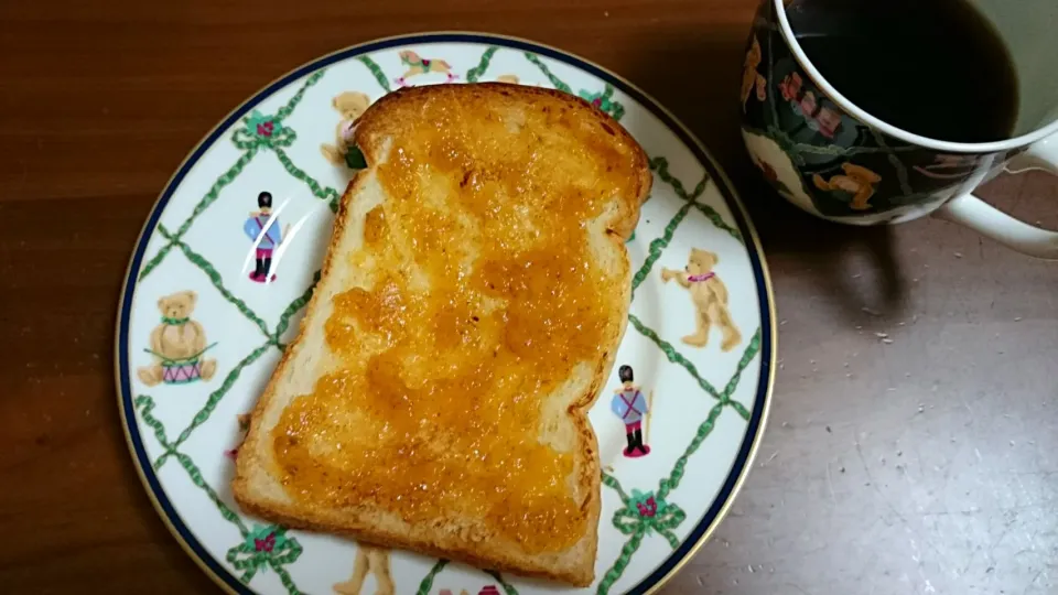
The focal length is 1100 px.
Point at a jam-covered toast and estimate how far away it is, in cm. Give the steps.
Pixel: (457, 335)
Edges: (396, 547), (532, 88)
Size in the image = √((532 − 396)² + (547 − 88)²) = 479 px
Actual size ≈ 14.2 cm
Distance = focal length × actual size / size in the image = 1100 × 14.2 / 479 = 32.6 cm
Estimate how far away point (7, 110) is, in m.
0.376
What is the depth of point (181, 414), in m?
0.328
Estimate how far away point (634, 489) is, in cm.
32.8
